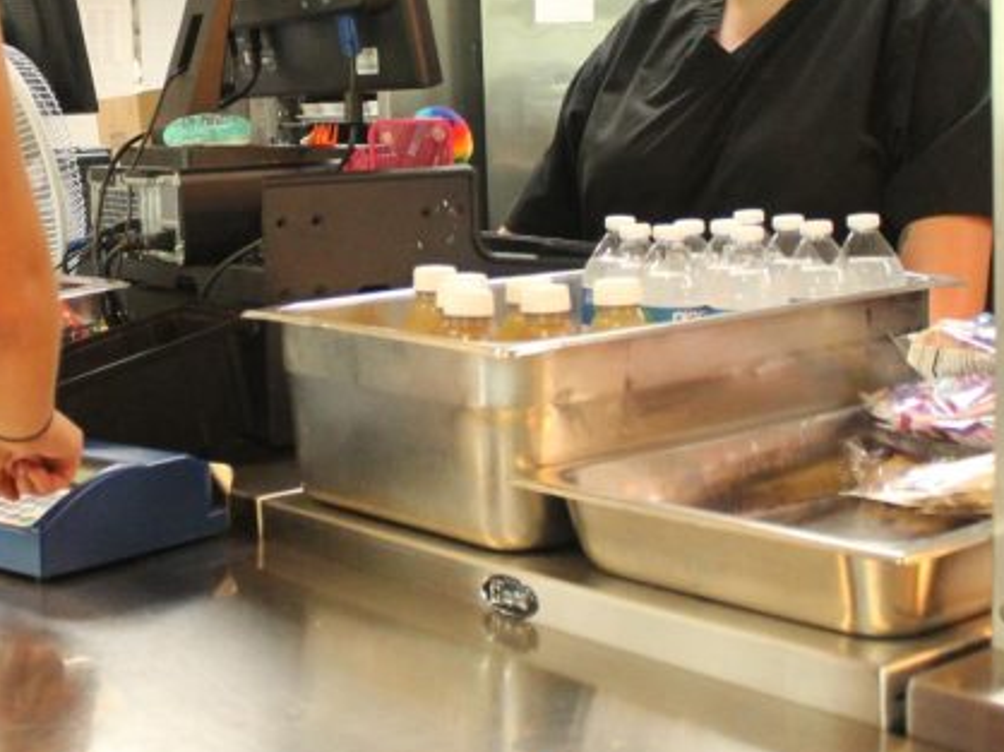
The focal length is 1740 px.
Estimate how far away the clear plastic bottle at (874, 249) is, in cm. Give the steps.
Edges: (872, 213), (872, 288)
Actual span ≈ 7.2 cm
Apparent span = 288 - 213 = 75 px
Distance from the camera = focal length · actual span / apparent span = 1740 · 7.2 / 75 = 167.0 cm
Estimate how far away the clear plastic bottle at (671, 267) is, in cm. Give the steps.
Edges: (670, 223), (672, 320)
Actual span ≈ 9.2 cm
Apparent span = √((672 - 670)² + (320 - 223)²) = 97 px
Distance from the camera = focal length · actual span / apparent span = 1740 · 9.2 / 97 = 165.0 cm
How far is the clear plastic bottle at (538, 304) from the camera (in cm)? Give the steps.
Edges: (505, 317), (574, 317)
Actual span ≈ 5.4 cm
Apparent span = 574 - 505 = 69 px
Distance from the camera = focal length · actual span / apparent span = 1740 · 5.4 / 69 = 136.2 cm
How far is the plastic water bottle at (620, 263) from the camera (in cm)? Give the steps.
Edges: (627, 215), (613, 320)
Actual span ≈ 10.5 cm
Apparent span = √((627 - 613)² + (320 - 215)²) = 106 px
Distance from the camera = focal length · actual span / apparent span = 1740 · 10.5 / 106 = 172.4 cm
